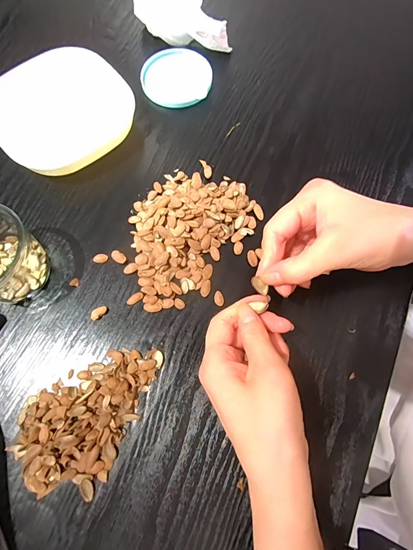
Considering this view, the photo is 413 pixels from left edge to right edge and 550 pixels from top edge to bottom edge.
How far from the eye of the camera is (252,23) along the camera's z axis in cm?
38.5

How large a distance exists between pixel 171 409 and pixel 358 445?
15.6 centimetres

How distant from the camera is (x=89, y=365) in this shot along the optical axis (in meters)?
0.257

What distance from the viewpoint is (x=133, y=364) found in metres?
0.255

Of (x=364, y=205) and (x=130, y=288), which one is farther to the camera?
(x=130, y=288)

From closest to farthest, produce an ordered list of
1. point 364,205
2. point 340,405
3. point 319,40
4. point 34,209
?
point 364,205
point 340,405
point 34,209
point 319,40

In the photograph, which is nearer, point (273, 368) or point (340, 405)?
point (273, 368)

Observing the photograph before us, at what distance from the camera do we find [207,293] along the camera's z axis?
27.7cm

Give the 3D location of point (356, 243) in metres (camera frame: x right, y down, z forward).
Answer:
(0.099, -0.020, 0.202)

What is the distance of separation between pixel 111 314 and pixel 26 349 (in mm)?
80

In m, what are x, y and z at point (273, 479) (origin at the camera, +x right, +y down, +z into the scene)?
(0.038, 0.117, 0.168)

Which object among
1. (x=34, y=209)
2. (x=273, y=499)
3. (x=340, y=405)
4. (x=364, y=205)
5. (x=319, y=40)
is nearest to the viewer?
(x=273, y=499)

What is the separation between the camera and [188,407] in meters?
0.249

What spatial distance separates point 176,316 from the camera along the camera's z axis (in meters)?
0.274

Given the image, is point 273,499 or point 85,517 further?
point 85,517

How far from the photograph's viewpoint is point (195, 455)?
0.238 metres

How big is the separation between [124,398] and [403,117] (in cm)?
41.3

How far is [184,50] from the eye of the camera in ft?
1.198

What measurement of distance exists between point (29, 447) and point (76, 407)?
0.153 ft

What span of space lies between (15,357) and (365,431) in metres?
0.306

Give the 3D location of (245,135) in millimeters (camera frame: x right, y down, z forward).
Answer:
(42, -155, 339)

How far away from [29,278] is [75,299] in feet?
0.152

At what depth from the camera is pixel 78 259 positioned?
28.9 centimetres
